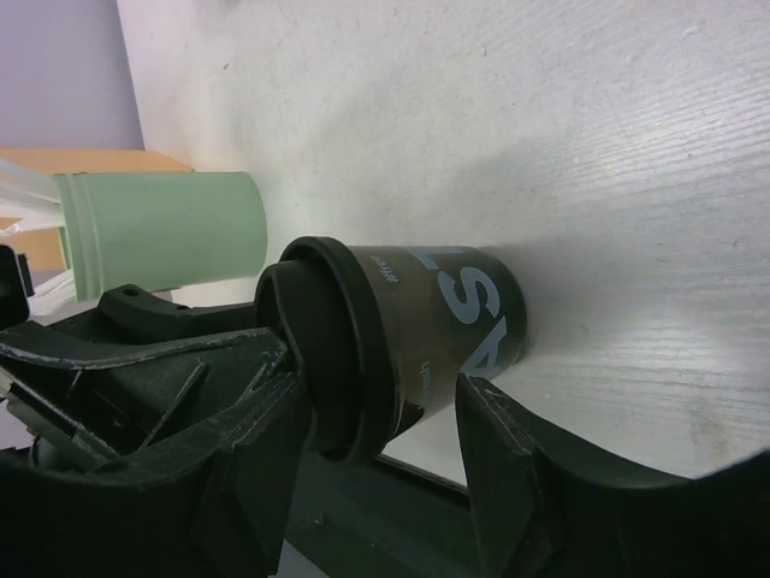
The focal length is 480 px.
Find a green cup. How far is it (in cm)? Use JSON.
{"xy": [157, 231], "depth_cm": 38.2}
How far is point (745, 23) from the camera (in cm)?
13.7
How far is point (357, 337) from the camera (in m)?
0.15
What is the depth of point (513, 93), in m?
0.20
